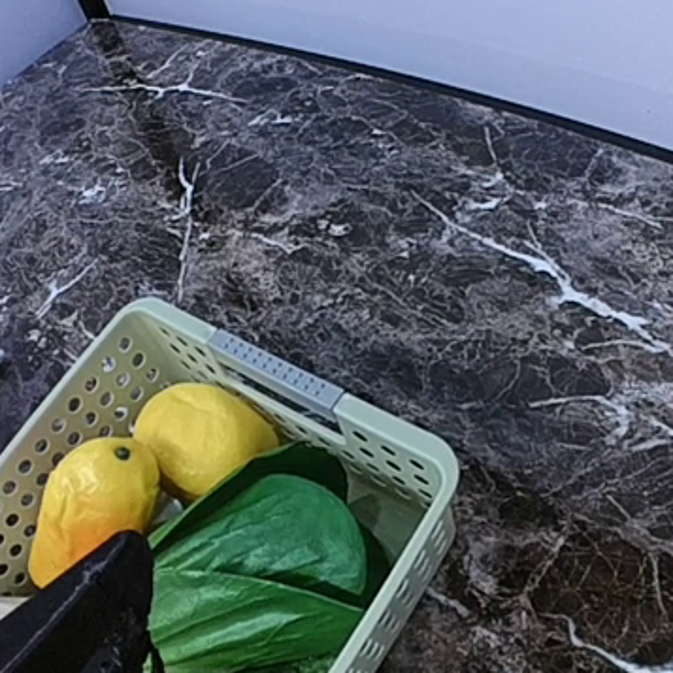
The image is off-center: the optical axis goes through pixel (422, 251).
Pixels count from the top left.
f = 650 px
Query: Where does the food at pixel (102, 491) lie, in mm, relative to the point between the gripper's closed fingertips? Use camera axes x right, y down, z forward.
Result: [-146, 57, 164]
